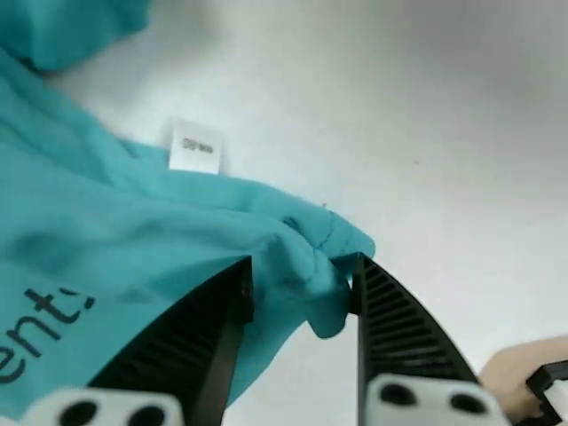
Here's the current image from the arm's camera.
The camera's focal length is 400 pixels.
What's the depth of the teal shirt in this frame in meters?
about 0.129 m
Do you know how wide the white label is in meters?
about 0.016 m
Find the distance between the white label near column 196, row 153 and the teal shirt near column 133, row 231. Answer in meters.
about 0.032 m
Range to the white label in meters?
about 0.130 m
